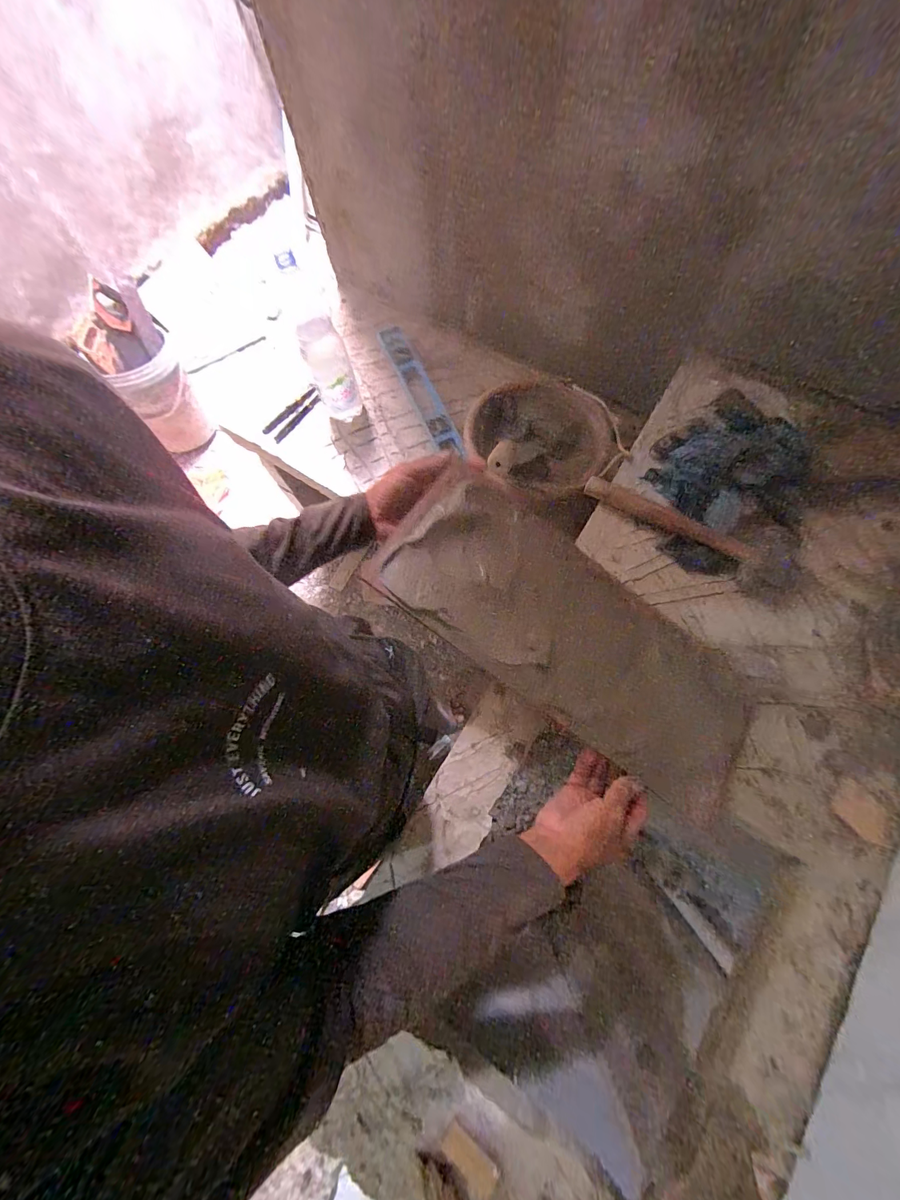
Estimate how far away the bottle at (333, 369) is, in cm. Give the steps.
Opposite edges: (308, 319), (352, 421)
Physical size ≈ 22.8 cm
Size in pixels = √((352 − 308)² + (421 − 319)²) = 111 px
Focal length ≈ 410 px
Depth = focal length × physical size / size in pixels = 410 × 22.8 / 111 = 84.2 cm
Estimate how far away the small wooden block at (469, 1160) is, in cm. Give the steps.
Opposite edges: (449, 1124), (492, 1199)
Physical size ≈ 8.7 cm
Size in pixels = √((492 − 449)² + (1199 − 1124)²) = 86 px
Depth = focal length × physical size / size in pixels = 410 × 8.7 / 86 = 41.5 cm
